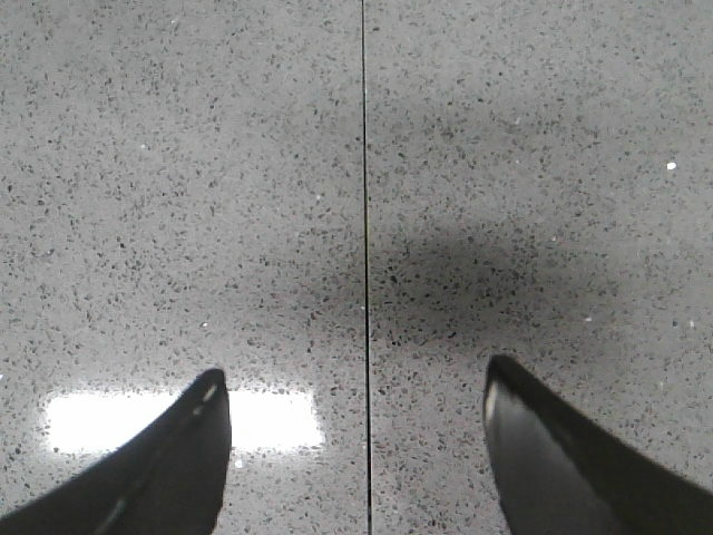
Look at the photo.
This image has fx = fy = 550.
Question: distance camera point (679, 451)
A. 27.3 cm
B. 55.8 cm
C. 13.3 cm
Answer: A

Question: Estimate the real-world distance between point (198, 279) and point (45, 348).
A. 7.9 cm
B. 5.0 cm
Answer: A

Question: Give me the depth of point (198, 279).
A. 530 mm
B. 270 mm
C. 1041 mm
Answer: B

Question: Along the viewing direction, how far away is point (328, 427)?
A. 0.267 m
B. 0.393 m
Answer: A

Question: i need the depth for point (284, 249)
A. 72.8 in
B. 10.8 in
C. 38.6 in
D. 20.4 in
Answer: B

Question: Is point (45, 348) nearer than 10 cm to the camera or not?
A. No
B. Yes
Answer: A

